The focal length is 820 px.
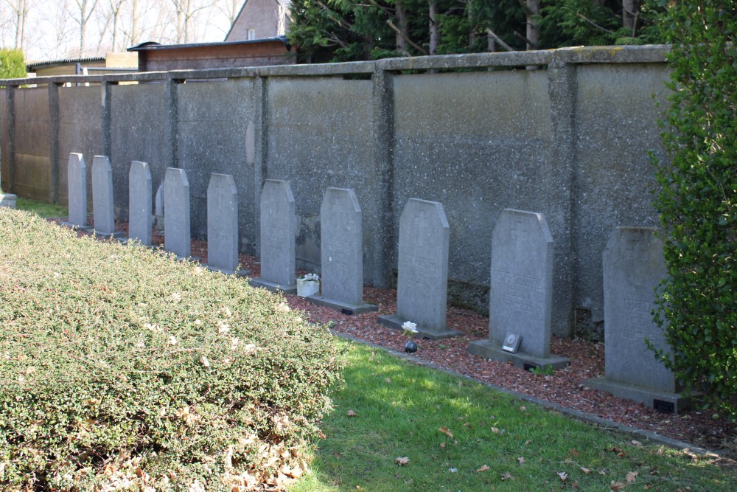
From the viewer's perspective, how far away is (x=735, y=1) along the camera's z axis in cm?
513

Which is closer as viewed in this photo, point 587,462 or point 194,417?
point 194,417

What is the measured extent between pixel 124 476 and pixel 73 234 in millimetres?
4414

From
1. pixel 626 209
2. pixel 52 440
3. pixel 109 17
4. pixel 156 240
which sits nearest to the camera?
pixel 52 440

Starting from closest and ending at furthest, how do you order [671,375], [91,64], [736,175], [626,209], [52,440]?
[52,440]
[736,175]
[671,375]
[626,209]
[91,64]

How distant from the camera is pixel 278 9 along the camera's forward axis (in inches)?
1243

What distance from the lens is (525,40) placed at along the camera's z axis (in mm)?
12023

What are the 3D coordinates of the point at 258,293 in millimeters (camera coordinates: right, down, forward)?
(-755, 328, 5617)

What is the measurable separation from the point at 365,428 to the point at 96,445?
2.16 meters

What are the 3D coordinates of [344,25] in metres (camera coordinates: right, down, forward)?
(-0.44, -4.01, 14.91)

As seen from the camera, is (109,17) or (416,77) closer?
(416,77)

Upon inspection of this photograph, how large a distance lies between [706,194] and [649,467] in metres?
1.74

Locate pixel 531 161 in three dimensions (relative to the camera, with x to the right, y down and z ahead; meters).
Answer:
(1.60, -0.82, 8.04)

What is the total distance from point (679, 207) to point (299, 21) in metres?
11.6

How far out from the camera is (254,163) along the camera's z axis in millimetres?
12008

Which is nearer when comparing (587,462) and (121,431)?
(121,431)

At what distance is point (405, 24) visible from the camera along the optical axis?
1369 cm

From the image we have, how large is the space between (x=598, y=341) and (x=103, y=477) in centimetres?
503

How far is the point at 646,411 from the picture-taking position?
235 inches

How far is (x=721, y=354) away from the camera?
17.0 ft

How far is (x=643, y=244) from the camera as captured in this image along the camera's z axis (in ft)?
20.1

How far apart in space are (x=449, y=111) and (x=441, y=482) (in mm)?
4987

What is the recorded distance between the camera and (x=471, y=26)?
12.2m
